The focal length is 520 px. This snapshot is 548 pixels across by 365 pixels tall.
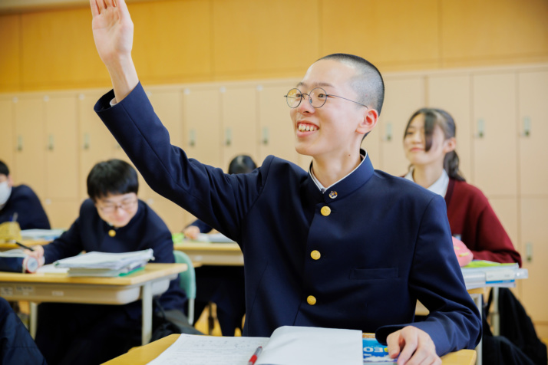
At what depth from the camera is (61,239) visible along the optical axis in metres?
2.87

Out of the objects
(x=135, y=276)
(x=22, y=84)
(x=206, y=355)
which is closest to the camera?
(x=206, y=355)

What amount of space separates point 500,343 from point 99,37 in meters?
1.93

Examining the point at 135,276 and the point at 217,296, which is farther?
the point at 217,296

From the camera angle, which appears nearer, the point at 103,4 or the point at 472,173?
the point at 103,4

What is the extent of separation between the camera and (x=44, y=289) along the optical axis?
7.32 ft

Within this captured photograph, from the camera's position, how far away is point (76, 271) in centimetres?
217

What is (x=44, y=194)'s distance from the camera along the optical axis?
5.90 metres

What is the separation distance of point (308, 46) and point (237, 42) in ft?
2.67

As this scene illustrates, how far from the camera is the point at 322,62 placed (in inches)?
49.5

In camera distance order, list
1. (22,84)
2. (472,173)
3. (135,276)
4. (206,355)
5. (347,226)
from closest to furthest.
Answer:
(206,355), (347,226), (135,276), (472,173), (22,84)

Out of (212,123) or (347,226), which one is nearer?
(347,226)

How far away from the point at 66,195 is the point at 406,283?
5.39m

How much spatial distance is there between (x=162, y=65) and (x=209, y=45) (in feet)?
1.98

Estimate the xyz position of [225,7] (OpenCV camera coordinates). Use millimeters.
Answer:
(-543, -1954, 5820)

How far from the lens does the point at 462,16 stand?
5.24 metres

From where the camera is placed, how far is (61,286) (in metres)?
2.21

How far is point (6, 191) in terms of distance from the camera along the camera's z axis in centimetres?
441

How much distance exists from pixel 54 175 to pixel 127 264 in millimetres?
4138

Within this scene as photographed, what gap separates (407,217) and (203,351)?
0.52 meters

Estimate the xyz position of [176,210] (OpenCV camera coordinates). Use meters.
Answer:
(-1.01, 0.29, 5.45)

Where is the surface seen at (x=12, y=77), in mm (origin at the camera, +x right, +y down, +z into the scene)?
(-3271, -1321, 6539)

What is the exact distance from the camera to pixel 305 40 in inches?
221
